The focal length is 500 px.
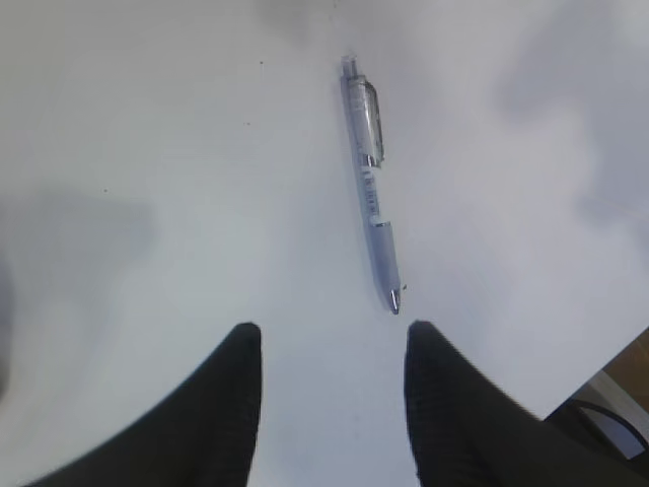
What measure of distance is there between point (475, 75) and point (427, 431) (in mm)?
244

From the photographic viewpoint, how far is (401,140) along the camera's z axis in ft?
0.957

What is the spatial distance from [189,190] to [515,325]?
0.703 feet

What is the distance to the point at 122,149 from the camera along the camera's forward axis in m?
0.270

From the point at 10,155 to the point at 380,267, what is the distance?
0.208 m

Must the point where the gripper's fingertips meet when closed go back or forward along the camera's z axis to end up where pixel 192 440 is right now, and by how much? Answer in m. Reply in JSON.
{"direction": "back", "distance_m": 0.049}

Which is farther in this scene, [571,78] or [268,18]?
[571,78]

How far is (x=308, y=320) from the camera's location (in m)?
0.293

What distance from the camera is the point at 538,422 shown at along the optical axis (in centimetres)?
7.8

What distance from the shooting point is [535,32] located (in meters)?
0.298

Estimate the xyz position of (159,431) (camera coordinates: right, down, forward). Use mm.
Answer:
(-24, 30, 74)

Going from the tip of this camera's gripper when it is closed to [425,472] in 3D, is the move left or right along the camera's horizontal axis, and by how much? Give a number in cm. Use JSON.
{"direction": "right", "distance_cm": 1.8}

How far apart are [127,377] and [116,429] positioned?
30mm

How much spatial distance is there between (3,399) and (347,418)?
0.628ft

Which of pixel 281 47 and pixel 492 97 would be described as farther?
pixel 492 97

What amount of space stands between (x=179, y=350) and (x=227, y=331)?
28mm

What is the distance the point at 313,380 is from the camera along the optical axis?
0.298m

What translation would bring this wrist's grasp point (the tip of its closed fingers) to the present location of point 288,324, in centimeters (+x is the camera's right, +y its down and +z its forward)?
(-2.4, 2.5, 17.1)

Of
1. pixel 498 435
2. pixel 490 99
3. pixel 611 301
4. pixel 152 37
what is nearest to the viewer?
pixel 498 435

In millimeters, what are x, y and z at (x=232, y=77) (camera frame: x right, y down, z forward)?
(-51, -82, 275)

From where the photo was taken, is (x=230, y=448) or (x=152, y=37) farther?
(x=152, y=37)

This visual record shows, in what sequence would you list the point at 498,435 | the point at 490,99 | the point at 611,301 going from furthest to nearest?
the point at 611,301, the point at 490,99, the point at 498,435

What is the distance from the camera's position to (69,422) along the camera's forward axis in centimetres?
27.9

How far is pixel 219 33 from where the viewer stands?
0.891 feet

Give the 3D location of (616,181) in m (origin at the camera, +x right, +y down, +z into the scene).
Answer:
(0.182, -0.029, 0.315)

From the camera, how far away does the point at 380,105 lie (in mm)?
288

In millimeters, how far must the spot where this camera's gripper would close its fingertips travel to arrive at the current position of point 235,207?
174
